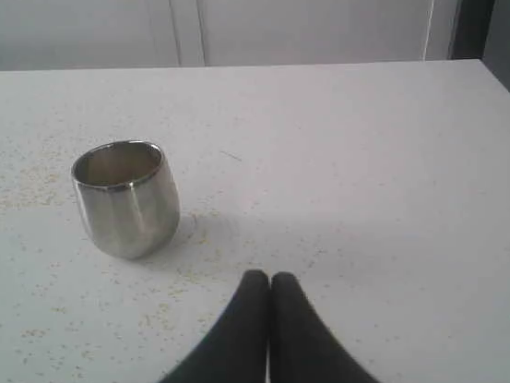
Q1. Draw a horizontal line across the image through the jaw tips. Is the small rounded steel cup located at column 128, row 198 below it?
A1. no

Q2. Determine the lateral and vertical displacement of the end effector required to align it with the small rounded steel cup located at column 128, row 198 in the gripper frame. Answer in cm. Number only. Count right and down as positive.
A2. [-9.8, 5.1]

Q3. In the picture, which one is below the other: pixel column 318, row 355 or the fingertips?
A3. pixel column 318, row 355

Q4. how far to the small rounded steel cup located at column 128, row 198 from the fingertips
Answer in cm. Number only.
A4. 22.9

